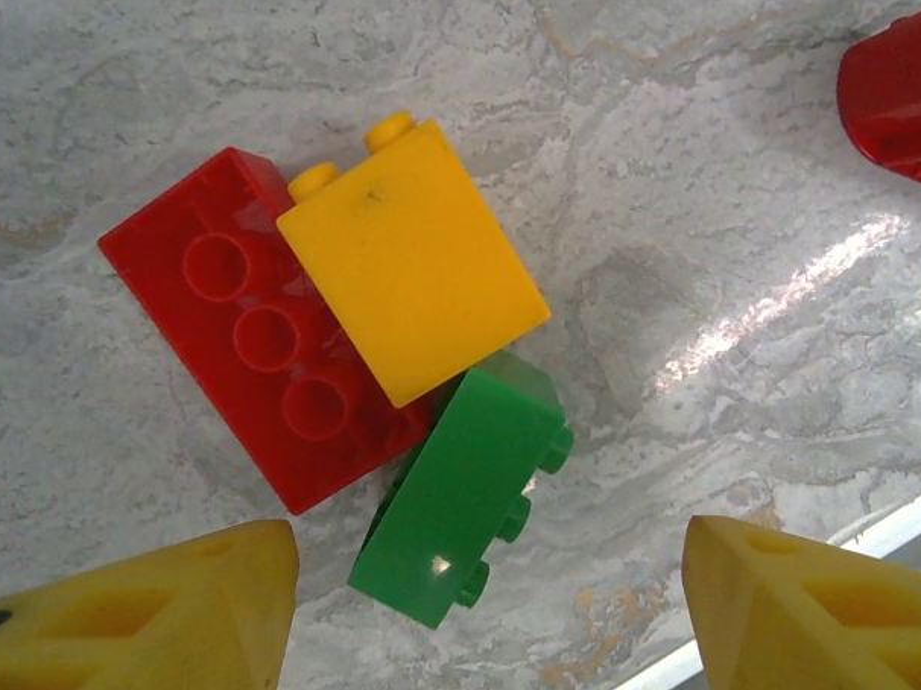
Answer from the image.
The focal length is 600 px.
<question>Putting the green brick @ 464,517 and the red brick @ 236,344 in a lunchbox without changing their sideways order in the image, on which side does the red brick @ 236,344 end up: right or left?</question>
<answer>left</answer>
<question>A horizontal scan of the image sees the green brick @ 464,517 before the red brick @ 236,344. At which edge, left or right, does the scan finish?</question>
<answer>left</answer>
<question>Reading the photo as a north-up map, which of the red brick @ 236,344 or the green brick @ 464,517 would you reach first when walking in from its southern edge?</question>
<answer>the green brick</answer>
